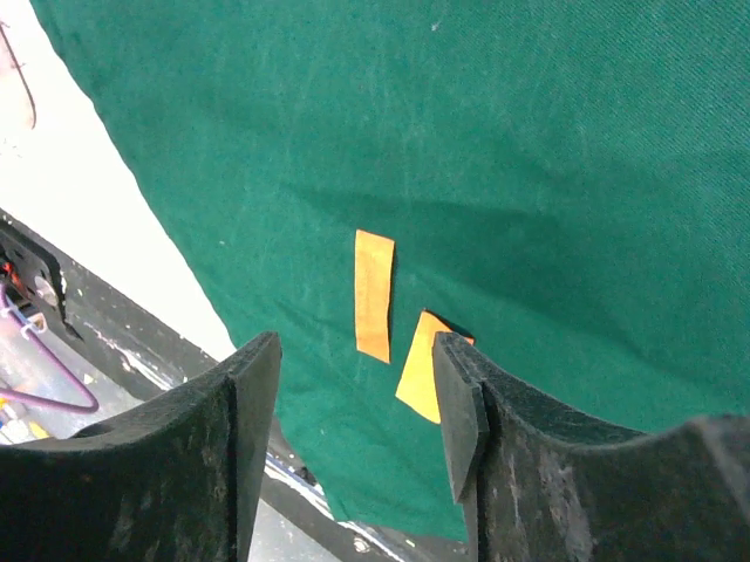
**How far forward until the jaws are level with the dark green fabric drape?**
3.8cm

**Would you need to slide right to line up with the dark green fabric drape?**
yes

